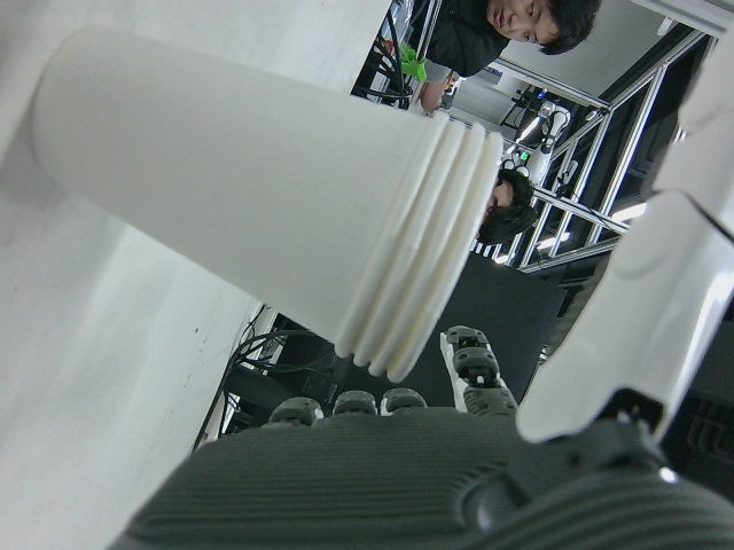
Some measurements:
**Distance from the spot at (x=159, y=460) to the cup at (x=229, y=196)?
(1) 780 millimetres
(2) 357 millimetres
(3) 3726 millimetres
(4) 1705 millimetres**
(2)

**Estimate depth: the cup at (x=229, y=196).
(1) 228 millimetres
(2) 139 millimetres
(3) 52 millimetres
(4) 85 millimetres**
(2)

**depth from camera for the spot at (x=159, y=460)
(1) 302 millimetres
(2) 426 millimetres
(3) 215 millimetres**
(2)

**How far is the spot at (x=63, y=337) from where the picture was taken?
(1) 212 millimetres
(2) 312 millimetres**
(1)

